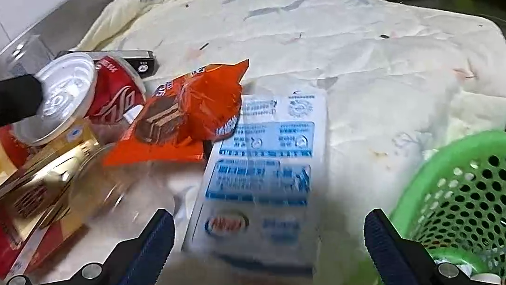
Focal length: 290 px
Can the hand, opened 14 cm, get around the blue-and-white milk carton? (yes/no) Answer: Yes
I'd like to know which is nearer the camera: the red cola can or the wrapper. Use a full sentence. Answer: Depth-wise, of the red cola can and the wrapper, the nearer is the wrapper.
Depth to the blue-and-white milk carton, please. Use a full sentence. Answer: The camera depth at the blue-and-white milk carton is 14.6 cm.
